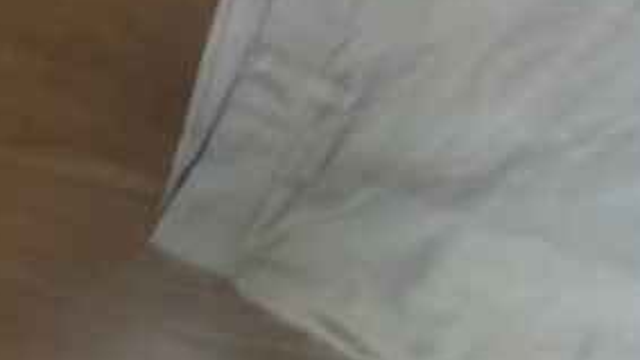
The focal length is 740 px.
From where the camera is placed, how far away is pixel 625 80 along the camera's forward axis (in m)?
0.380

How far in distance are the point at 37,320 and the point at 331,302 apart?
166mm

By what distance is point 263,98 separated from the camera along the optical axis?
1.259 ft

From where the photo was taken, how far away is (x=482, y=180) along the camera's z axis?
38.9 centimetres

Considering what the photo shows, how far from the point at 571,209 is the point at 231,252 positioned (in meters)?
0.180

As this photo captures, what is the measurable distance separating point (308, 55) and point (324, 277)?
0.390ft

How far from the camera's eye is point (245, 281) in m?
0.401

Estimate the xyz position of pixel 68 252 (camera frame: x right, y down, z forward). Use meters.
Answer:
(-0.139, 0.040, 0.400)

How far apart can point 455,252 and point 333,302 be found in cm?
7.1

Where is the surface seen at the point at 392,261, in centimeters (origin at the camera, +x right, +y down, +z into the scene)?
(3.8, 4.3, 39.8)

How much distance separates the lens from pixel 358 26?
377mm

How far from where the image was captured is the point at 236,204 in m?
0.394

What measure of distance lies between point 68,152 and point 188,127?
0.068 metres

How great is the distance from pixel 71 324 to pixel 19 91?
133 mm

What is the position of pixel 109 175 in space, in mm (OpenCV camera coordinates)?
(-114, -2, 392)

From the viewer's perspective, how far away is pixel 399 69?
0.380 m

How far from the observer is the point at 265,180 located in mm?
391

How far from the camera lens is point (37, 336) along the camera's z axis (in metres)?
0.408
